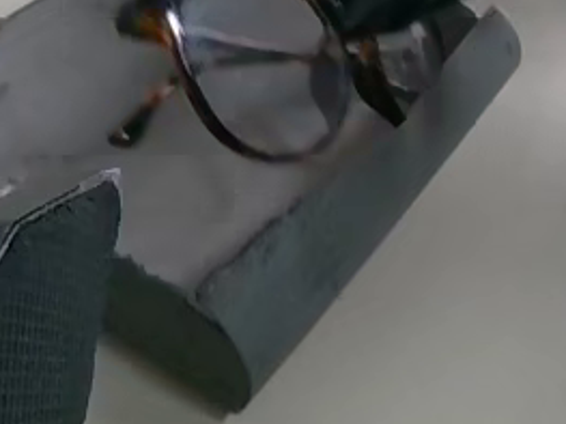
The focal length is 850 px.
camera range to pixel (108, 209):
10 centimeters
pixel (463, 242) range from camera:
24 centimeters
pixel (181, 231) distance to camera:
23 centimeters
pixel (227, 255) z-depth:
22 centimeters
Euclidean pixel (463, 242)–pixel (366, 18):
7 centimeters
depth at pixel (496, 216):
25 centimeters
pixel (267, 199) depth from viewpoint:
24 centimeters
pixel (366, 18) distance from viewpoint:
23 centimeters
